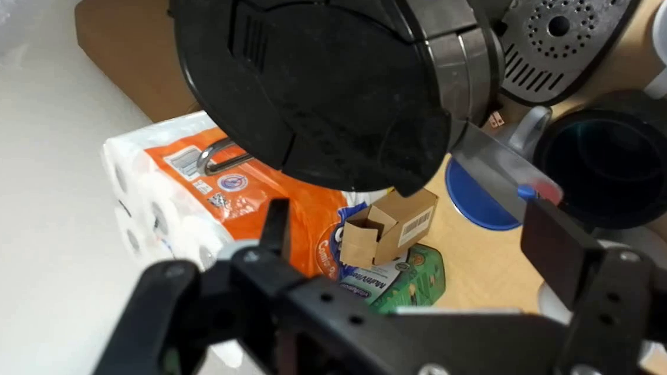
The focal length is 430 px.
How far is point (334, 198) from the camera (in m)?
0.519
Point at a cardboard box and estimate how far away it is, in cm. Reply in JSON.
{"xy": [387, 227], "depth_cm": 53.2}
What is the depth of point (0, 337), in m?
0.694
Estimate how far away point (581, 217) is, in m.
0.365
